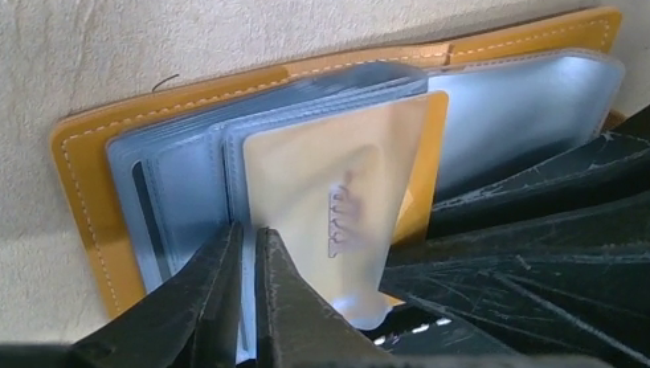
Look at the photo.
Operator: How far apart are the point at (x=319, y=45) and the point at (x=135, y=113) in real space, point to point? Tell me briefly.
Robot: roughly 0.048 m
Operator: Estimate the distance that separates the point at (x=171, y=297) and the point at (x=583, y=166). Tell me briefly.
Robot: Looks like 0.120 m.
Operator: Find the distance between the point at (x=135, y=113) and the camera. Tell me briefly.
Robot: 0.126 m from the camera.
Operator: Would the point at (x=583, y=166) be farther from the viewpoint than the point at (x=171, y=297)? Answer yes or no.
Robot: yes
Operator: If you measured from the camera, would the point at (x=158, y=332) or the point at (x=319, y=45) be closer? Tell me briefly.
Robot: The point at (x=158, y=332), by the look of it.
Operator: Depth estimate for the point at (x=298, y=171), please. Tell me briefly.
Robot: It's roughly 0.143 m from the lens.
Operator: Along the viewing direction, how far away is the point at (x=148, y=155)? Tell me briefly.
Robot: About 0.128 m.
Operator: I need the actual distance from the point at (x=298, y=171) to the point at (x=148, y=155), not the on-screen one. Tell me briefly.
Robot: roughly 0.037 m
